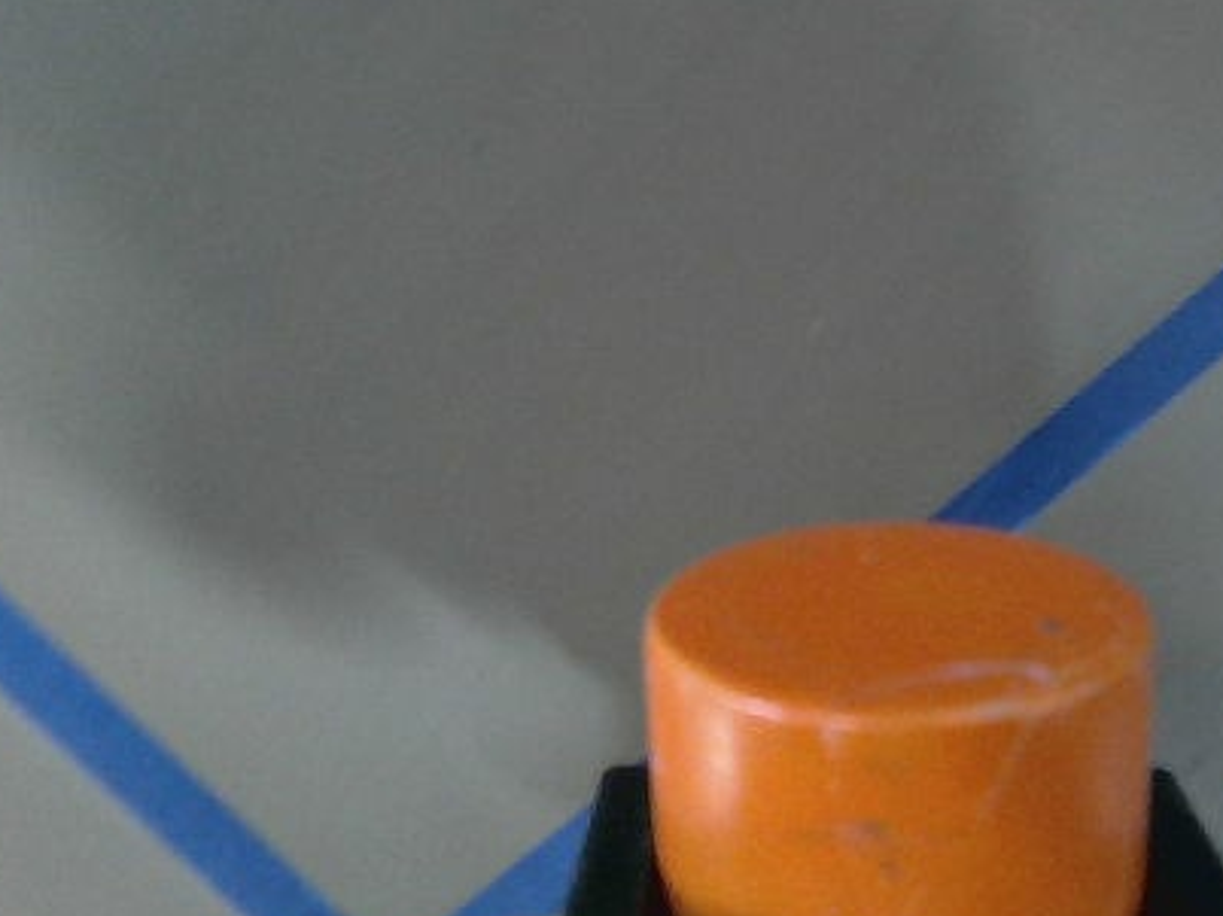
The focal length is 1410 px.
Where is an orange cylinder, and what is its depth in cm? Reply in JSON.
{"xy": [898, 716], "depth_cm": 12.1}
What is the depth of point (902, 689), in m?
0.12
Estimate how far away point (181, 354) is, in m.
0.18
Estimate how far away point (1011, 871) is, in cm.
12.3
